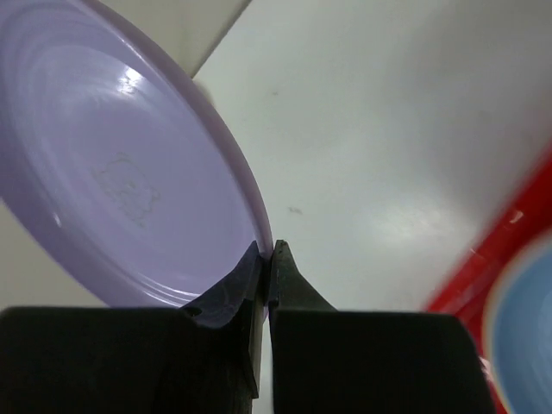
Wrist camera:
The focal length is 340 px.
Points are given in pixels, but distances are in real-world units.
The point at (535, 349) and the point at (405, 295) sit about 15cm from each other.
The distance between the camera and the point at (535, 349) comes out to 22cm.
Of the point at (28, 97) and the point at (405, 295), the one nearer the lens is the point at (28, 97).
The point at (74, 365) appears at a camera distance of 3cm.
Taking the point at (172, 246) as the reference, the point at (414, 54) is farther away by 13cm.
From where the picture was taken, the point at (266, 14) is about 46cm away.
A straight line from the point at (266, 14) to the point at (172, 246) would be 40cm long.
